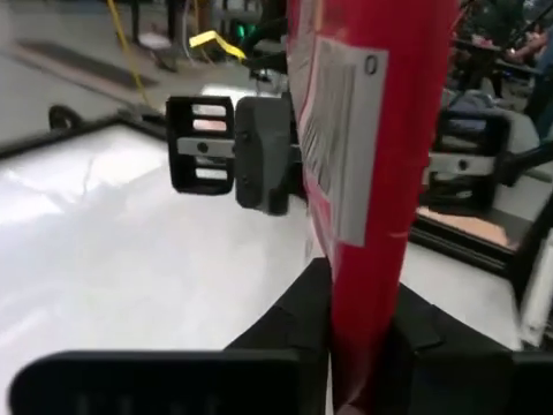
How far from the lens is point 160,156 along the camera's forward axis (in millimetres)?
680

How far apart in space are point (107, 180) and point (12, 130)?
254.1 cm

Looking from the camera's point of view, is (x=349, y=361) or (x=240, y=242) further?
(x=240, y=242)

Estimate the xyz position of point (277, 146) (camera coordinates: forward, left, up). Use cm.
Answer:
(19.8, -0.1, 3.2)

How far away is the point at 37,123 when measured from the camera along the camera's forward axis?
8.970 feet

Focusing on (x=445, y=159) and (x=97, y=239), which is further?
(x=97, y=239)

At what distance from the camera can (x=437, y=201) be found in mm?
205

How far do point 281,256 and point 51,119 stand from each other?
501 millimetres

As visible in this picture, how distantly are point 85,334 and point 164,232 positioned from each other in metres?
0.172

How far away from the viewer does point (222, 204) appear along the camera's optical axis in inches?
22.69

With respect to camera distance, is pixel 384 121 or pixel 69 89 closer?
pixel 384 121

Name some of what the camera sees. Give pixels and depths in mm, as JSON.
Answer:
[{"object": "bag", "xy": [360, 302], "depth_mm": 66}]

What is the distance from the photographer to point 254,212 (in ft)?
1.875

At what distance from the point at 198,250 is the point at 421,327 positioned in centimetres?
43.3

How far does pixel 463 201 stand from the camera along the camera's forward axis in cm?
19.5

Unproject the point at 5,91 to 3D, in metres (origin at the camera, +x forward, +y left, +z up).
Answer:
(3.122, 2.162, 0.925)

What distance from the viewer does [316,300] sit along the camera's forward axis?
2.95 inches

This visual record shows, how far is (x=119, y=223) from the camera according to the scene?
1.636ft
